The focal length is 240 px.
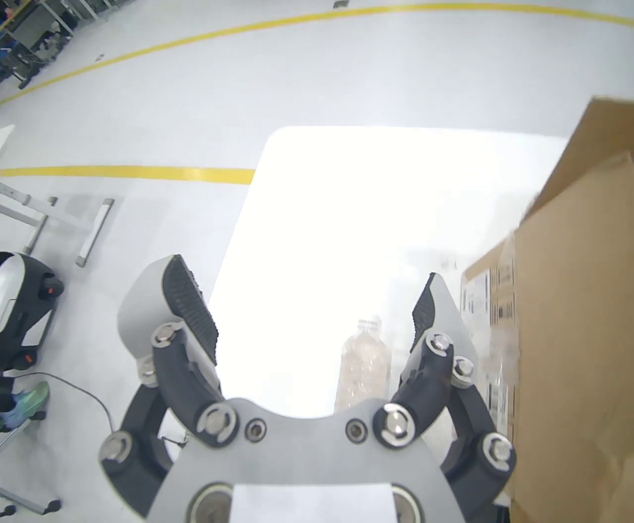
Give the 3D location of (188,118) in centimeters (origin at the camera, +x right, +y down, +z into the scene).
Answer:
(-83.6, -101.4, 159.9)

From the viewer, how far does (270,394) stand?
382 millimetres

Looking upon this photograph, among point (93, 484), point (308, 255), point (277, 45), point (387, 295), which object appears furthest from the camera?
point (277, 45)

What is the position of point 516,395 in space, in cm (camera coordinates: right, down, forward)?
(17.9, 11.4, 19.0)

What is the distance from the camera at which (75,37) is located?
285.7cm

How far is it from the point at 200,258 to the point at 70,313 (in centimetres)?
94.7

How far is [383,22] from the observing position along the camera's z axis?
1.441 meters

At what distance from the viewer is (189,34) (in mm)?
1965

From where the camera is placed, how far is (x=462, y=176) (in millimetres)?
416

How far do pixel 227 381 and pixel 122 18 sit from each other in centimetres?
448.0

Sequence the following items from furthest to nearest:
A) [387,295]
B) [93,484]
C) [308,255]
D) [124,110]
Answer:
[124,110] → [93,484] → [308,255] → [387,295]

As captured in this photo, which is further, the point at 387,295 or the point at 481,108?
the point at 481,108

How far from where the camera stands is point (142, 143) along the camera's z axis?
1.646 metres

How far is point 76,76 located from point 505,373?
13.694 feet

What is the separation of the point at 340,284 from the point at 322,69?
161.9cm

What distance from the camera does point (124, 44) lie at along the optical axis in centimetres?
226.5

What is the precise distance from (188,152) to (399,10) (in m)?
1.697

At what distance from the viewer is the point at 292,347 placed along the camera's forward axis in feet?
1.303

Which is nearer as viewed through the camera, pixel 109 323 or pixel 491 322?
pixel 491 322

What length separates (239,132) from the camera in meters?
1.438

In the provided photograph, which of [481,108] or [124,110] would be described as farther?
[124,110]

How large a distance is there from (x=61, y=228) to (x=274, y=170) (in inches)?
79.86

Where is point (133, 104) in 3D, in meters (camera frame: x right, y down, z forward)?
(-1.446, -1.313, 1.837)
